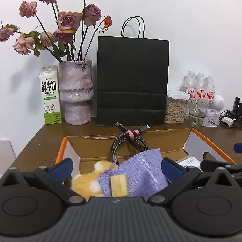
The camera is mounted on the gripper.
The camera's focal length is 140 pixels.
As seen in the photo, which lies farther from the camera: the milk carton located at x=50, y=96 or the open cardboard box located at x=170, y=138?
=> the milk carton
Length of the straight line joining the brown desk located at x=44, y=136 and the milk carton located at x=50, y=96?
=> 152 mm
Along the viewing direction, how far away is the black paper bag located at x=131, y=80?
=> 469 mm
